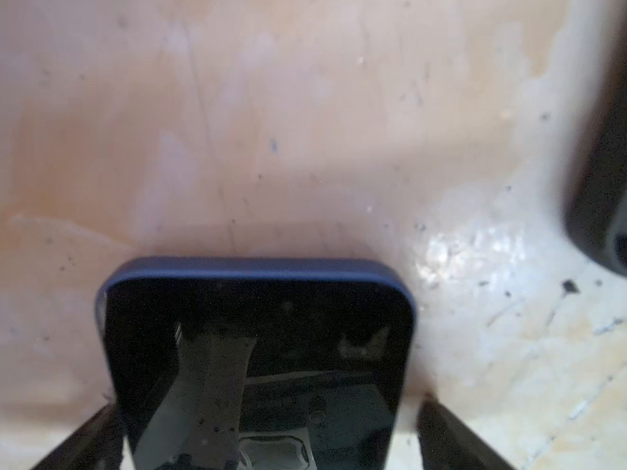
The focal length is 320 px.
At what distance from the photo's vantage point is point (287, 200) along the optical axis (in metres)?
0.071

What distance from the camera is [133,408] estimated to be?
0.079 metres

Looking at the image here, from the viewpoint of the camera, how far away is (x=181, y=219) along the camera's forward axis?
70 millimetres

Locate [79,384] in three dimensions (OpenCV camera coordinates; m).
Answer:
(-0.068, 0.041, 0.084)

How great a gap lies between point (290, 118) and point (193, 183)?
0.081 feet

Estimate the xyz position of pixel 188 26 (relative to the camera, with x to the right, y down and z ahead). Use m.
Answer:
(-0.023, -0.036, 0.057)

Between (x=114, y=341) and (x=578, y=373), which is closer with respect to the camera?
(x=114, y=341)

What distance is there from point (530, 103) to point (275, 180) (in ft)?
0.172

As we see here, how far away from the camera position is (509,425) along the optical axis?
10.5 centimetres

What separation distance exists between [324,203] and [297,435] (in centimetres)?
6.1

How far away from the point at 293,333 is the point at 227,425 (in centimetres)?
3.4

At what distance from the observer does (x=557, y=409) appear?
10.4cm

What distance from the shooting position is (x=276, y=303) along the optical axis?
0.072m

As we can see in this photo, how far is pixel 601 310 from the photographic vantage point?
0.300 ft

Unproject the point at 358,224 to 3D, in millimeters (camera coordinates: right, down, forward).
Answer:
(10, -2, 75)

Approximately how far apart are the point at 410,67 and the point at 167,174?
2.08 inches

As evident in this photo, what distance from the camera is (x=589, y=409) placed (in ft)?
0.344

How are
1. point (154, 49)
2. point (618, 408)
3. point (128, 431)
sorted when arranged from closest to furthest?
point (154, 49)
point (128, 431)
point (618, 408)

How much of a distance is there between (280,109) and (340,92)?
0.012 metres

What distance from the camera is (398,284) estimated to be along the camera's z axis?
0.245 ft

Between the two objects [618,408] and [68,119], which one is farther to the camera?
[618,408]

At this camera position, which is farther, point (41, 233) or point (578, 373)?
point (578, 373)

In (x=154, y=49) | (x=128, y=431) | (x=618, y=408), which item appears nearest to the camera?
(x=154, y=49)
